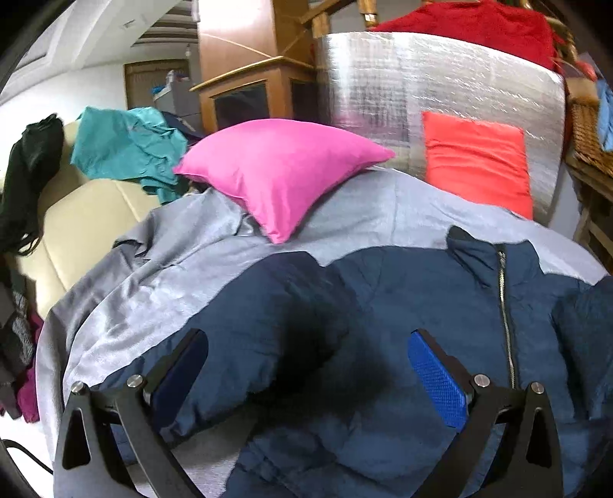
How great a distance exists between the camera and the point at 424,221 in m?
0.42

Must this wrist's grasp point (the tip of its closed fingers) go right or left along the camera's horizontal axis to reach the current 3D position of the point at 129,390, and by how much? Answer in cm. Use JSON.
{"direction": "left", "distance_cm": 6.0}

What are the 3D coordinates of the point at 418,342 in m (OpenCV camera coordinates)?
(0.053, 0.037, 0.096)

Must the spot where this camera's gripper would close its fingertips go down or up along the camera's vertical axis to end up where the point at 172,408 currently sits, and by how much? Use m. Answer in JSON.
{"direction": "down", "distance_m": 0.020}

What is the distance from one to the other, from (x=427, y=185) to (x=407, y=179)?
65 millimetres

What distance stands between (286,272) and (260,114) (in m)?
0.73

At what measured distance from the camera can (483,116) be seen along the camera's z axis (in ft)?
1.71

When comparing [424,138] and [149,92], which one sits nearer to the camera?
[424,138]

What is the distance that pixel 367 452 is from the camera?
0.420 feet

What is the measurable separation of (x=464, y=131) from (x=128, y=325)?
3.233 feet

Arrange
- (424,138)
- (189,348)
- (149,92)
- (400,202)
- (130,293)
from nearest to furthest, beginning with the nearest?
(189,348) < (130,293) < (400,202) < (424,138) < (149,92)

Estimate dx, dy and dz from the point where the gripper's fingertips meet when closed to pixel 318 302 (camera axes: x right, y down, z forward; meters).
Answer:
(0.012, 0.001, 0.079)

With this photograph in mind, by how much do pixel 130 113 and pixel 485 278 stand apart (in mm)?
992

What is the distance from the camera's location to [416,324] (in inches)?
8.67

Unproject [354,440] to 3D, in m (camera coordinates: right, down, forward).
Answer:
(0.037, 0.136, 0.138)

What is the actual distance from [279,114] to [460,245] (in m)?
0.69

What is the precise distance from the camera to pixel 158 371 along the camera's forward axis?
2.69 inches

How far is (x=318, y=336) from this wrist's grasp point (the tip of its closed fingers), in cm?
7.3

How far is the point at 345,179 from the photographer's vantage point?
18.89 inches

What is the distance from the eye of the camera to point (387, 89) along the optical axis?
633mm

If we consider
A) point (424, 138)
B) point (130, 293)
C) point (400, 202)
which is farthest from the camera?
point (424, 138)

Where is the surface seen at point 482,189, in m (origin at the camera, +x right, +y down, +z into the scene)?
(0.507, -0.210, 0.511)

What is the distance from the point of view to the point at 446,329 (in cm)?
20.8

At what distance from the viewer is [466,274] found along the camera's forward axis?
258 mm

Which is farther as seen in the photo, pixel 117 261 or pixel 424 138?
pixel 424 138

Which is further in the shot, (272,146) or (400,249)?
(272,146)

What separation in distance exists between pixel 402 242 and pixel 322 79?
743 millimetres
